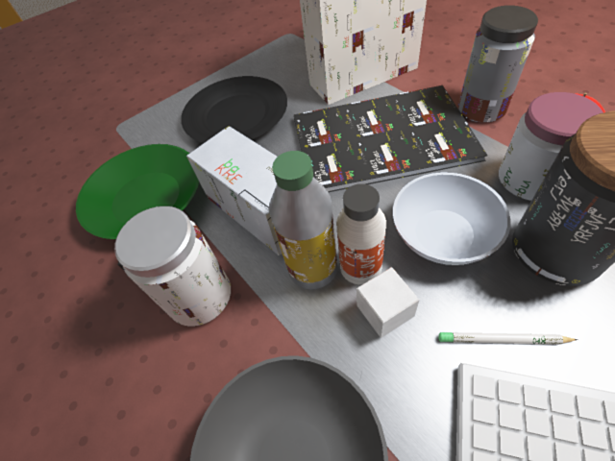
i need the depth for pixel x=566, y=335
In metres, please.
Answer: 0.342 m.
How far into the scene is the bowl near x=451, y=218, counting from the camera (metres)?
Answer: 0.423 m.
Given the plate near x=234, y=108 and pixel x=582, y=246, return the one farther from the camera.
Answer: The plate near x=234, y=108.
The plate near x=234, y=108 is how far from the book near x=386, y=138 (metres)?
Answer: 0.240 m.
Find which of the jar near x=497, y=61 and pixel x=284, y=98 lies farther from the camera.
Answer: Pixel x=284, y=98.
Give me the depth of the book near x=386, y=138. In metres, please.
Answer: 0.499 m.
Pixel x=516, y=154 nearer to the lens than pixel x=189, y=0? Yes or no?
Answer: Yes.
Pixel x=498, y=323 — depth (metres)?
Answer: 0.355 m.
